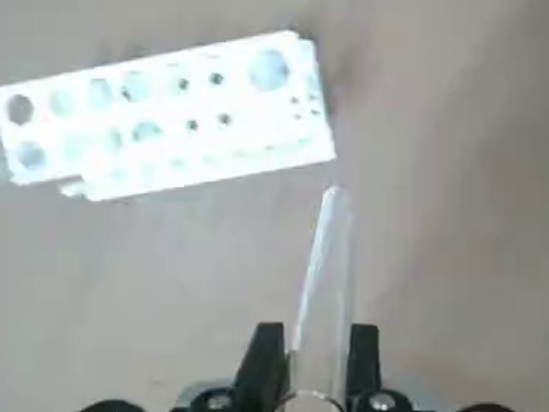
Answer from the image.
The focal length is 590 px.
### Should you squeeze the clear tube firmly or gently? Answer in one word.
Gently

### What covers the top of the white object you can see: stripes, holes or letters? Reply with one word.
Holes

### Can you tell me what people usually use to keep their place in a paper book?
A bookmark

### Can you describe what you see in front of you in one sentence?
My black gripper is holding a clear tapered tube over a plain, dull-coloured surface, with a bright white rack full of holes lying nearby.

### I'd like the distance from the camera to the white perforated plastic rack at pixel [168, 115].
Roughly 0.412 meters.

